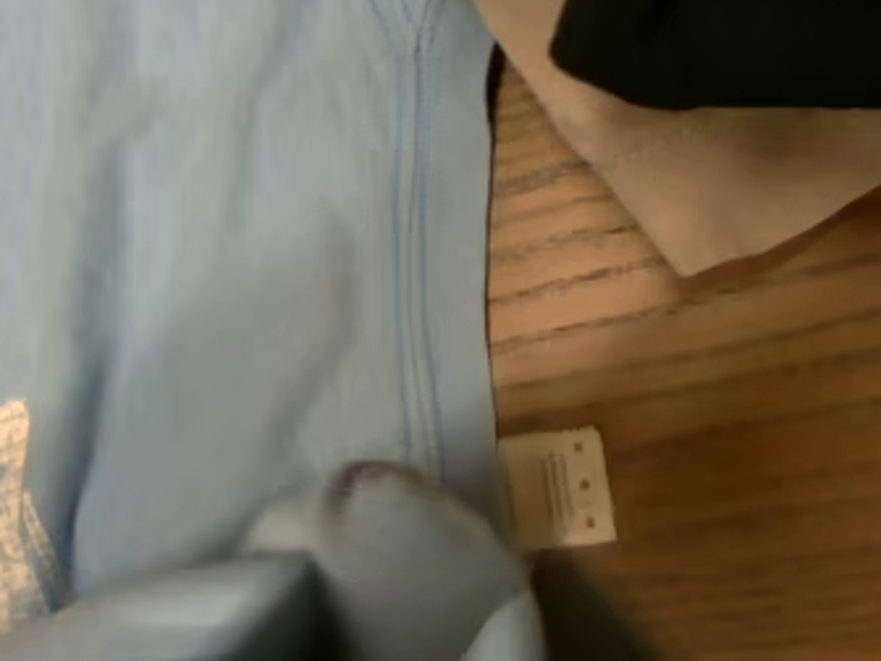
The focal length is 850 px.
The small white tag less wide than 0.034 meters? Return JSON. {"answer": true}
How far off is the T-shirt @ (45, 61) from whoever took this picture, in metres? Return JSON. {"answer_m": 0.238}
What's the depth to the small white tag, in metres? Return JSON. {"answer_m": 0.198}
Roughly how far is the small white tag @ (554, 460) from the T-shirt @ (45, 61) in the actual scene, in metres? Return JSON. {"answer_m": 0.176}
